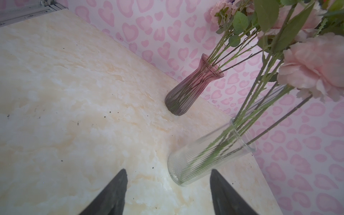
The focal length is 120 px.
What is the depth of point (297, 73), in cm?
14.3
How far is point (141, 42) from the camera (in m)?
0.579
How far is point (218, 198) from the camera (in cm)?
7.9
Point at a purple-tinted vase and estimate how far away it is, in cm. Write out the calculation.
Pixel: (191, 89)
Opposite edges: (167, 108), (215, 63)
Size in pixels = √((215 - 167)² + (108 - 63)²) = 66 px
Real size ≈ 22.8 cm
Depth = focal length × real size / size in pixels = 120 × 22.8 / 66 = 41.5 cm
